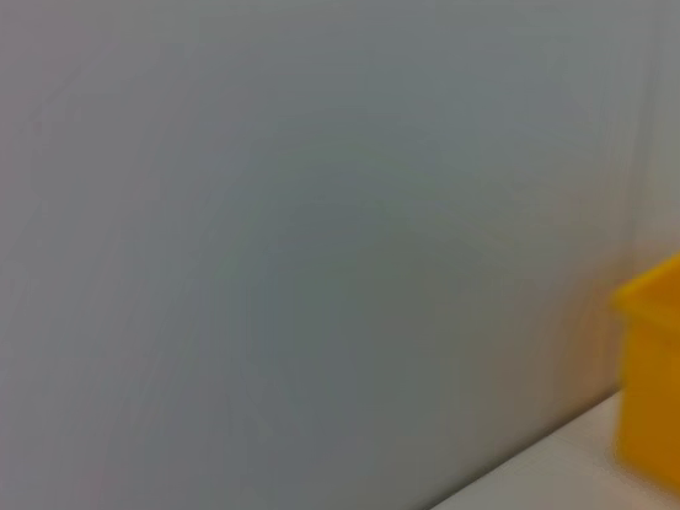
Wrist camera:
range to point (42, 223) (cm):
27.7
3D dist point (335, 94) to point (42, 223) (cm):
12.9
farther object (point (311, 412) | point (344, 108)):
point (311, 412)
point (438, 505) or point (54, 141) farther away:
point (438, 505)
